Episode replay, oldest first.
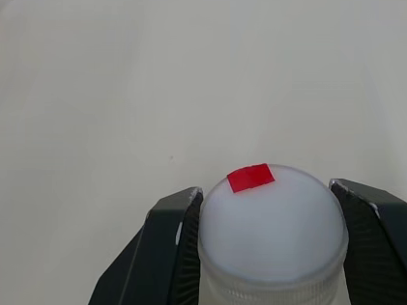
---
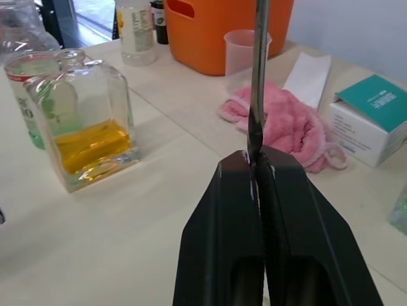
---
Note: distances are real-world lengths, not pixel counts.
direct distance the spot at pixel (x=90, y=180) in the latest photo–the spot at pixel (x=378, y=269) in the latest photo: 11.9in
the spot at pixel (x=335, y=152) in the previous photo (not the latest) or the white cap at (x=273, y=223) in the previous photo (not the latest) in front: the white cap at (x=273, y=223) in the previous photo (not the latest)
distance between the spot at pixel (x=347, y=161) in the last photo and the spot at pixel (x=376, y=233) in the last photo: 3.9in
